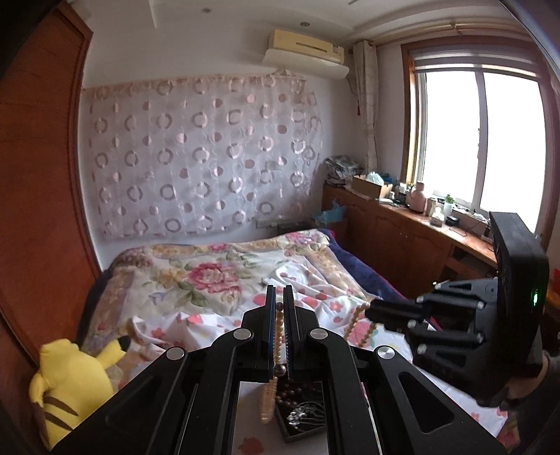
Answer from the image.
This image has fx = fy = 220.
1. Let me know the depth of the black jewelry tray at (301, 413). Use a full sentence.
The range from the camera to the black jewelry tray at (301, 413) is 0.8 ft.
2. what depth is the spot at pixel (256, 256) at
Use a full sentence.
The camera is separated from the spot at pixel (256, 256) by 4.2 ft.
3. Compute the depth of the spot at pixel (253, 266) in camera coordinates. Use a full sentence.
In this image, the depth of the spot at pixel (253, 266) is roughly 3.8 ft.
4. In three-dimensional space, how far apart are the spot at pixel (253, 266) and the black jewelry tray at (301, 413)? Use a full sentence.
From the spot at pixel (253, 266) to the black jewelry tray at (301, 413) it is 3.1 ft.
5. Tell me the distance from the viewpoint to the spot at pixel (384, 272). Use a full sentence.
The distance from the camera to the spot at pixel (384, 272) is 5.4 ft.
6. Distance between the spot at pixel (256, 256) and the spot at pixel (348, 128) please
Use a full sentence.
The estimated distance from the spot at pixel (348, 128) to the spot at pixel (256, 256) is 6.0 ft.
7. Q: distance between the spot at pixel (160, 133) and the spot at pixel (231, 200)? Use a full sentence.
The actual distance between the spot at pixel (160, 133) and the spot at pixel (231, 200) is close to 3.1 ft.
